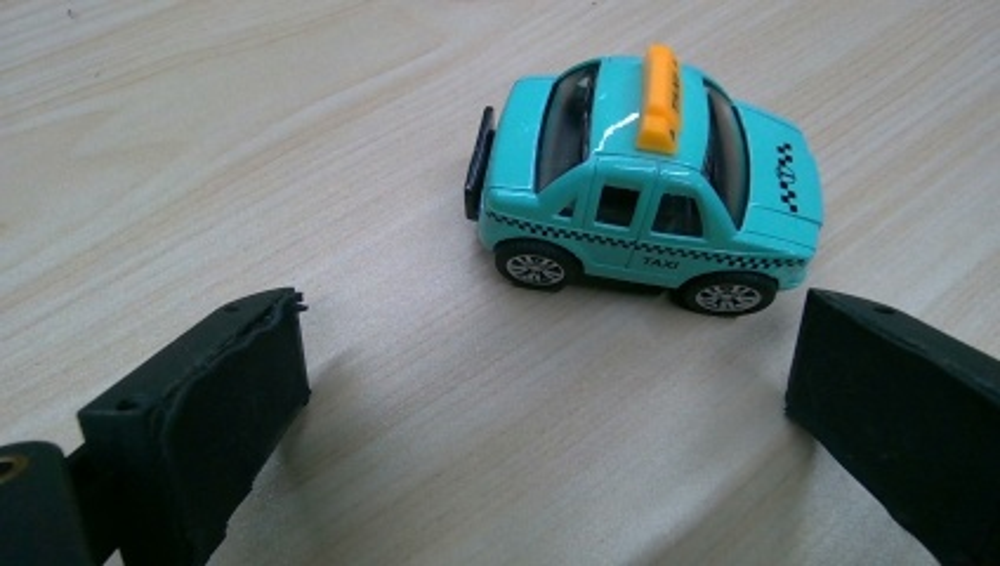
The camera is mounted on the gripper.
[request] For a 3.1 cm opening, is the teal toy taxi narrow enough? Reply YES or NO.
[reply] NO
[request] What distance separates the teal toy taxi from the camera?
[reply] I'd estimate 8.6 cm.
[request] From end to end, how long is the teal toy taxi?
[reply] around 6.6 cm
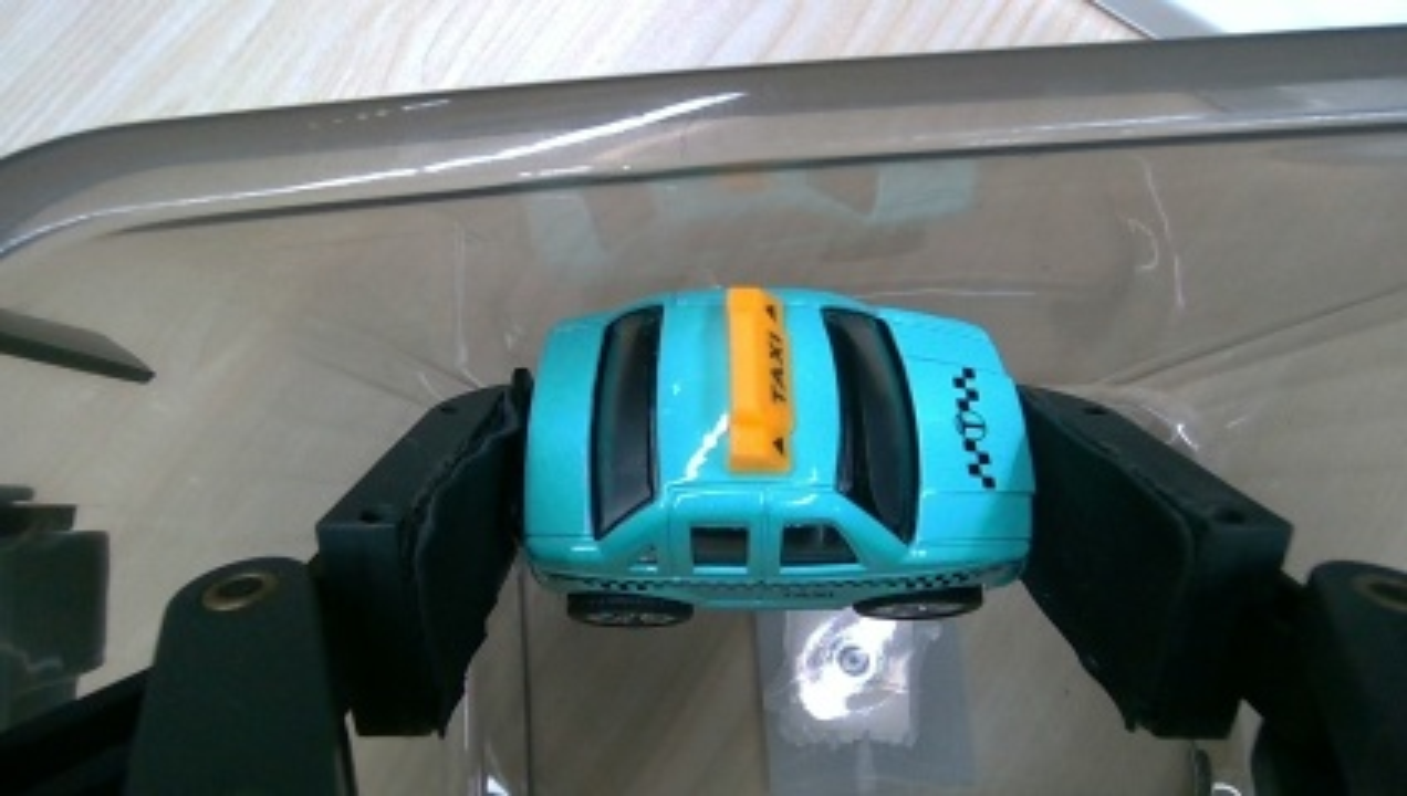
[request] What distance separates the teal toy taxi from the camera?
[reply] I'd estimate 7.5 cm.
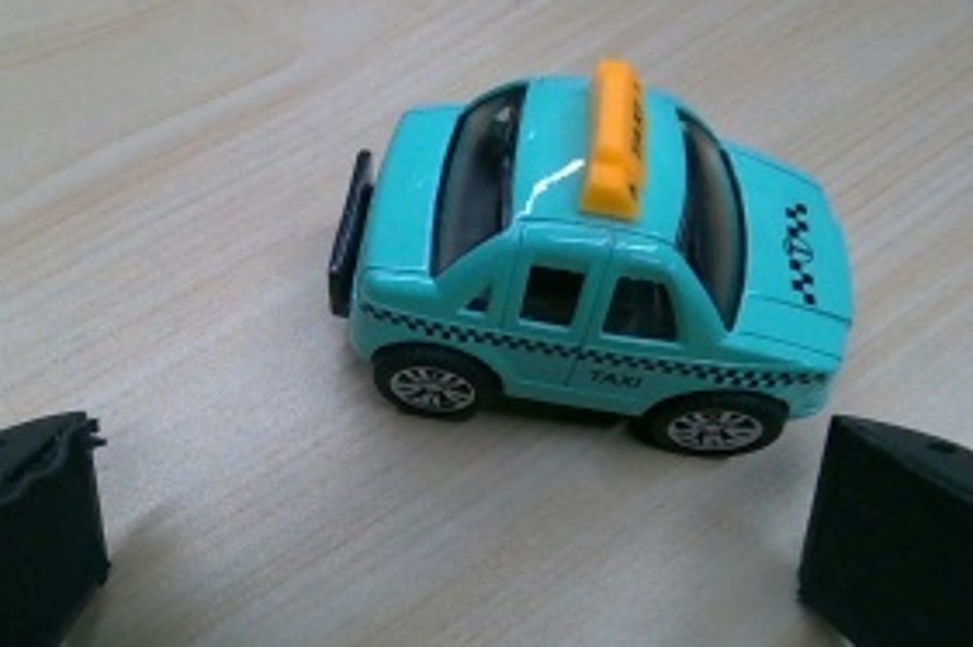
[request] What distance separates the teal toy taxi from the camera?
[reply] I'd estimate 8.6 cm.
